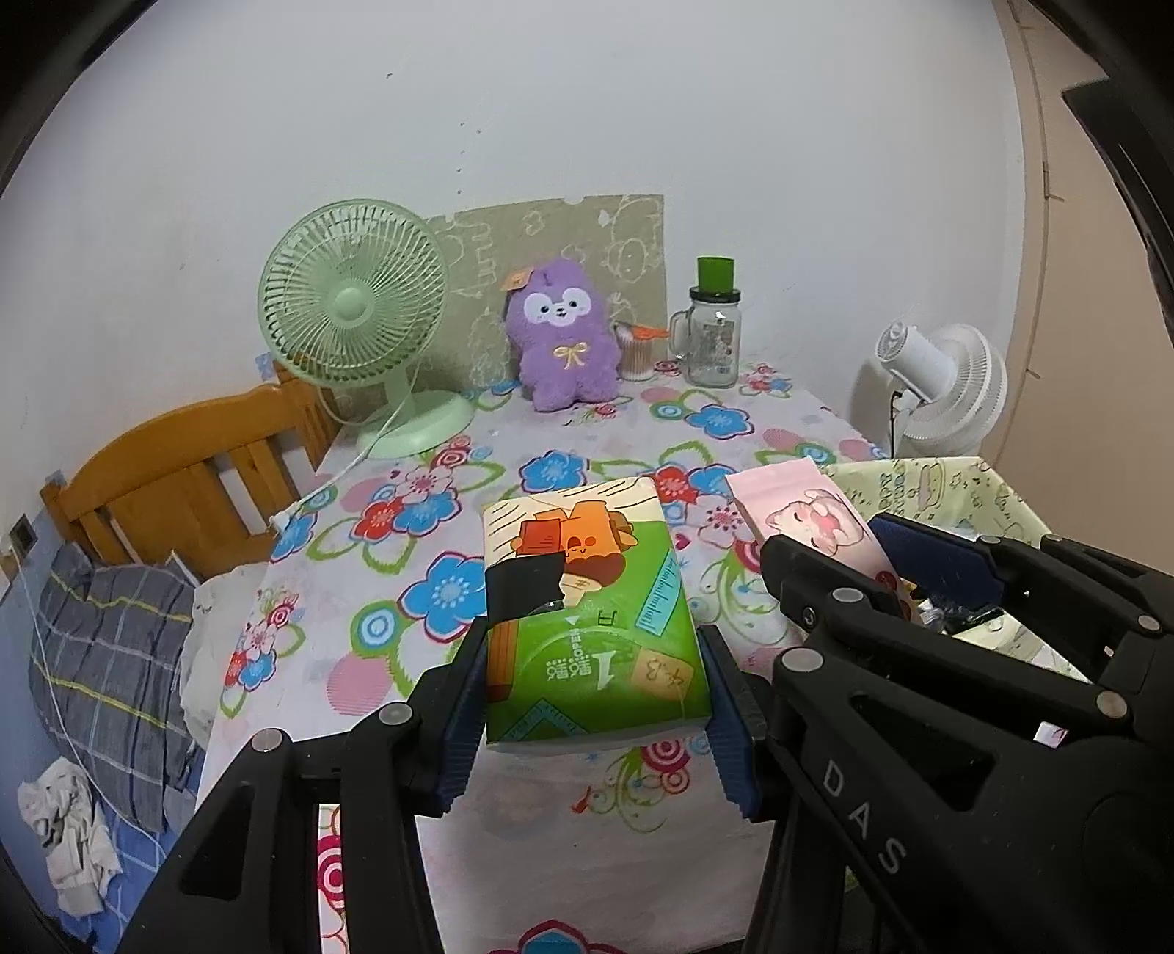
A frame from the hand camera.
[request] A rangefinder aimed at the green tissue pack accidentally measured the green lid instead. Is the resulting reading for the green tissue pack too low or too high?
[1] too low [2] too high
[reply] [2]
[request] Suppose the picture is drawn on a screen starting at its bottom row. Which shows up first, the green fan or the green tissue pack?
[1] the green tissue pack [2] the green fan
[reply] [1]
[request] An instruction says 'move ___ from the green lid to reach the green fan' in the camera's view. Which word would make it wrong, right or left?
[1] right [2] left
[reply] [1]
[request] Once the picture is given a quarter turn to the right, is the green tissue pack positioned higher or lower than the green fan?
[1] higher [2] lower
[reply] [2]
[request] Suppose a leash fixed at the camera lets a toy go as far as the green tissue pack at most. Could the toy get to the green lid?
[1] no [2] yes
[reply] [1]
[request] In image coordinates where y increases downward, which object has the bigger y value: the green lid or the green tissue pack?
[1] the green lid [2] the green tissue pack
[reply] [2]
